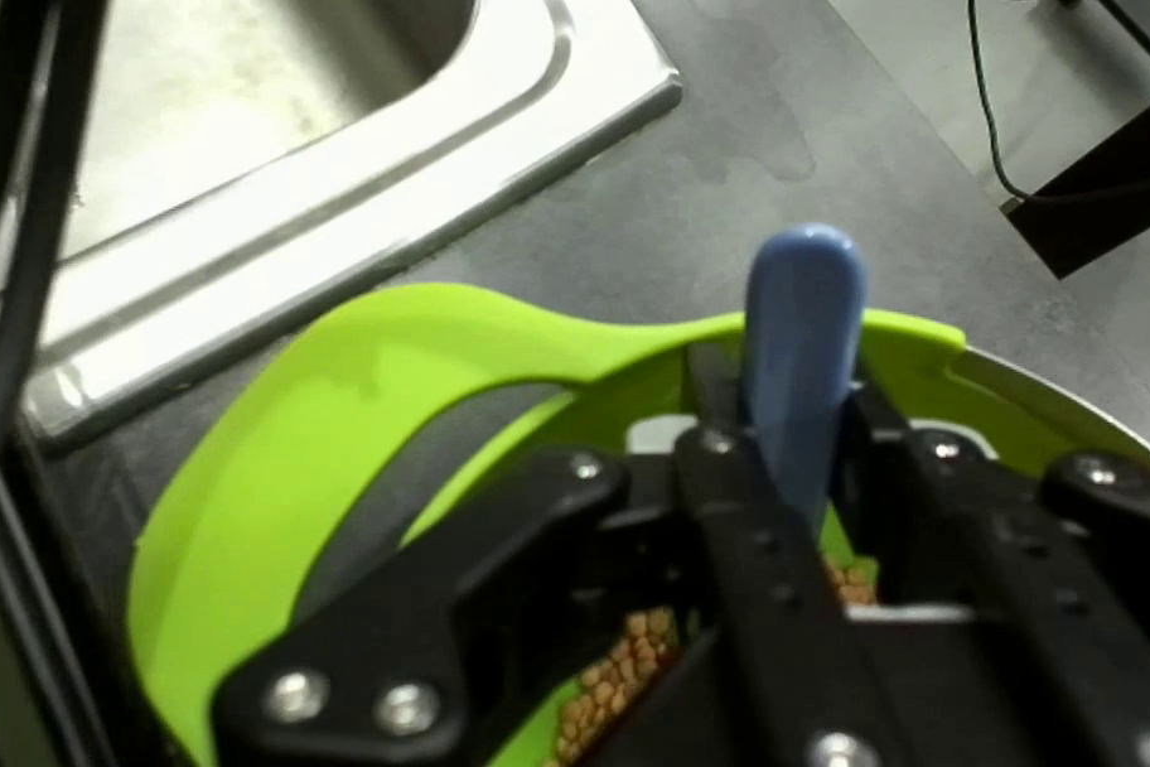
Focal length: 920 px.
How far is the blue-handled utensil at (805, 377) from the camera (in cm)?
14.9
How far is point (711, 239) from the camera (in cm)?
27.4
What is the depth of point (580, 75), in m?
0.279
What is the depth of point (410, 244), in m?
0.255
